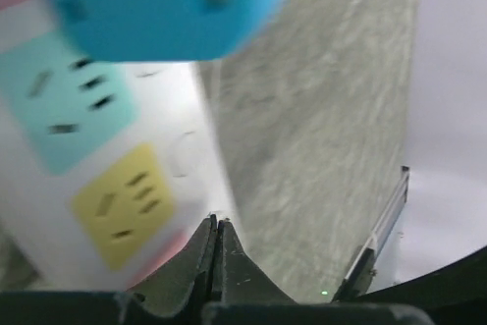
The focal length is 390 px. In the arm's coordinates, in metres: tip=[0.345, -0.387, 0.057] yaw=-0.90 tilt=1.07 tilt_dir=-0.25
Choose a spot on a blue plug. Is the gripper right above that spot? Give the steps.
Blue plug: at (132, 2)
Where the gripper would land: (192, 219)
Offset right in the picture: about -0.047 m
Offset up in the picture: about 0.074 m
Picture right, in the arm's axes = (cos(yaw), sin(yaw)) = (cos(-0.90), sin(-0.90)) = (0.622, -0.783)
Picture up, in the arm's axes = (-sin(yaw), cos(yaw)) = (0.783, 0.622)
Move = offset right * picture right + offset up * picture up = -0.047 * (0.622, -0.783) + 0.074 * (0.783, 0.622) = (0.029, 0.083) m
New position = tip + move = (0.345, -0.387) + (0.029, 0.083) = (0.374, -0.304) m
Distance to move = sqrt(0.029^2 + 0.083^2) = 0.088 m
Lined up (within 0.02 m)? 0.088 >= 0.02, so no
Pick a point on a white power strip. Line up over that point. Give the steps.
White power strip: at (92, 157)
Where the gripper would land: (192, 219)
Offset right in the picture: about -0.042 m
Offset up in the picture: about 0.035 m
Picture right, in the arm's axes = (cos(yaw), sin(yaw)) = (cos(-0.90), sin(-0.90)) = (0.622, -0.783)
Picture up, in the arm's axes = (-sin(yaw), cos(yaw)) = (0.783, 0.622)
Move = offset right * picture right + offset up * picture up = -0.042 * (0.622, -0.783) + 0.035 * (0.783, 0.622) = (0.001, 0.055) m
New position = tip + move = (0.345, -0.387) + (0.001, 0.055) = (0.346, -0.332) m
Distance to move = sqrt(0.001^2 + 0.055^2) = 0.055 m
Lined up before the move (within 0.02 m)? 0.055 >= 0.02, so no
